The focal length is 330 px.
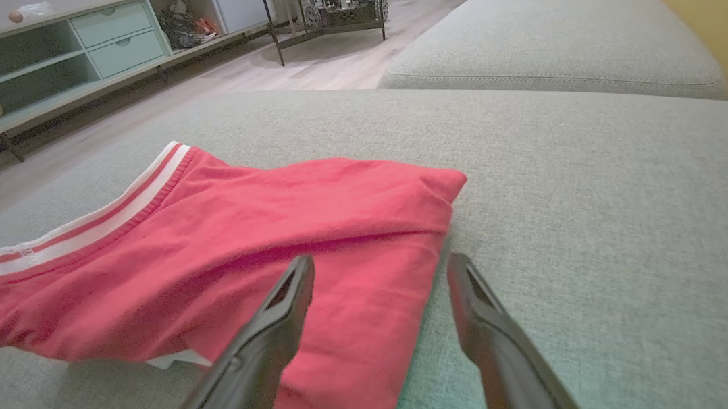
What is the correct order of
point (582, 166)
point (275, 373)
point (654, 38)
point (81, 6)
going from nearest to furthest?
1. point (275, 373)
2. point (582, 166)
3. point (654, 38)
4. point (81, 6)

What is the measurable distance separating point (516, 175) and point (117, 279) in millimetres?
237

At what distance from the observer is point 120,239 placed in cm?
19.6

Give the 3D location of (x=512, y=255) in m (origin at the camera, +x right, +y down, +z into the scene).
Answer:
(0.079, 0.027, 0.173)

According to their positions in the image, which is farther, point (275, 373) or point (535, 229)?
point (535, 229)

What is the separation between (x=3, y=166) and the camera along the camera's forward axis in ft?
5.192

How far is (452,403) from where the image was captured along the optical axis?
131 mm

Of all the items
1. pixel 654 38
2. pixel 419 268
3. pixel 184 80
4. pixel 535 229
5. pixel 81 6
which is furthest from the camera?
pixel 184 80

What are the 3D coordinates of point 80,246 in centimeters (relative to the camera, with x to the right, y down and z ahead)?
(-16.1, 2.4, 18.9)

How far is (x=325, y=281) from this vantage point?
13.3 centimetres

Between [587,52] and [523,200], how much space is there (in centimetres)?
44.1

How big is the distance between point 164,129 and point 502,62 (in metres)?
0.505

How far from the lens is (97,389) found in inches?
6.86

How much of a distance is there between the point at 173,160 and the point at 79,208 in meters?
0.154

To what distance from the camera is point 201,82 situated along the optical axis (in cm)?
205.4

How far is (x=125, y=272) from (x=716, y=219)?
0.309 meters

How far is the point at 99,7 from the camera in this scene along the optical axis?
1721mm

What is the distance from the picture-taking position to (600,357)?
131 millimetres

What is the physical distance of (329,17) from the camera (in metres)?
2.476

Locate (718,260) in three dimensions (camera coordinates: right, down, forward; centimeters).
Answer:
(17.2, 2.7, 15.0)

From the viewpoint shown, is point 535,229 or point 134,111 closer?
point 535,229

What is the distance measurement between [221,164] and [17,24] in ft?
7.038

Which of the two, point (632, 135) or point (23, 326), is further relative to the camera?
point (632, 135)
